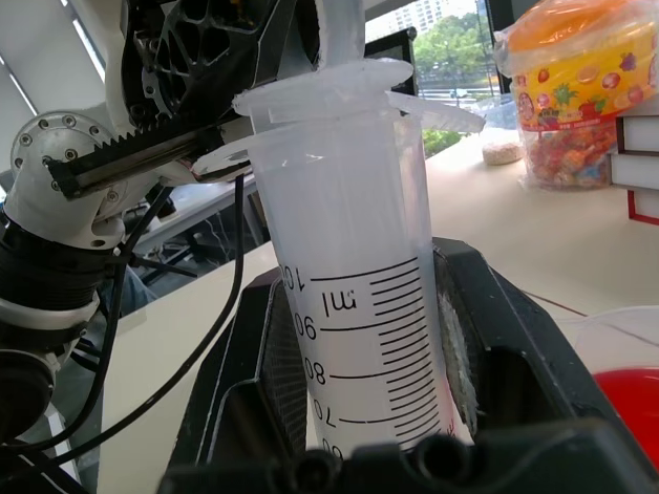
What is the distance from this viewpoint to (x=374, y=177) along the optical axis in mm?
73

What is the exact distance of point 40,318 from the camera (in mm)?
224

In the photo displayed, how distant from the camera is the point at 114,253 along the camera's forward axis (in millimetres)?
247

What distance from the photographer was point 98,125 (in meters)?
0.189

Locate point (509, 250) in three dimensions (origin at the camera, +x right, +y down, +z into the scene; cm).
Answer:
(18.0, 0.3, 41.5)

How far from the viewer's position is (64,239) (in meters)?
0.211

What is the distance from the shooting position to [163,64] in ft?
0.341

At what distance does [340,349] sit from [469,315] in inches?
1.01

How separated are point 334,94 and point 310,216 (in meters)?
0.021

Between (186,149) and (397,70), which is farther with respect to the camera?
(186,149)

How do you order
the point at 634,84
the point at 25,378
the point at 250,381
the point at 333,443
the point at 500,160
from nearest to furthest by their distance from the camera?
the point at 250,381, the point at 333,443, the point at 25,378, the point at 634,84, the point at 500,160

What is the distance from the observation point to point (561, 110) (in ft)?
1.405

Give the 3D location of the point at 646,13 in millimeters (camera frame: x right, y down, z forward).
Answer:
(290, -214, 379)

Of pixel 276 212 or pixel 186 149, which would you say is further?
pixel 186 149

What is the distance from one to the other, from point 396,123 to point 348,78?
11 millimetres

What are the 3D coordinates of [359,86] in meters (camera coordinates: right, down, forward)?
(0.005, -0.027, 0.070)

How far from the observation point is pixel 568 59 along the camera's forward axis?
406mm

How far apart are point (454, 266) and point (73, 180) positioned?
9.6 cm

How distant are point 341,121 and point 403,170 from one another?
0.56 inches

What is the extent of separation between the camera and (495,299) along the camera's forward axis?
6.7 cm

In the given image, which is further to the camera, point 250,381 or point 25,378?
point 25,378

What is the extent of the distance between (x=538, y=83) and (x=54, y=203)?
45.0 cm

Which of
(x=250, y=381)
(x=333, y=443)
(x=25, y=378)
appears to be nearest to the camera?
(x=250, y=381)
